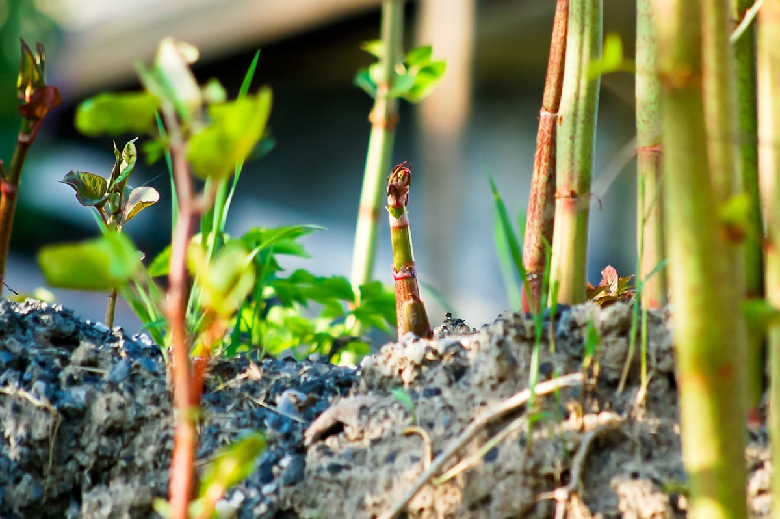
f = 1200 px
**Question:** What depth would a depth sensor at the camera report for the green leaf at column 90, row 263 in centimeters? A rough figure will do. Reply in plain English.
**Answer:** It's 50 centimetres away.

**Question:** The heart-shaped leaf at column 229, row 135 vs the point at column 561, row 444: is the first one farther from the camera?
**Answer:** no

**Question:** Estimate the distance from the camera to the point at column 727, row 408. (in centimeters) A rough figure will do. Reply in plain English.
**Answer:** Around 50 centimetres.

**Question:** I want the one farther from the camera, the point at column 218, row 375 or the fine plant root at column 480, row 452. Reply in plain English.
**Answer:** The point at column 218, row 375 is further away.

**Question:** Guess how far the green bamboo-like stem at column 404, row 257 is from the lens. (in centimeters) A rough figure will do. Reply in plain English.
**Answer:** Depth: 78 centimetres.

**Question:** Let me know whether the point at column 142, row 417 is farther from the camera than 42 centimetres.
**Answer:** yes

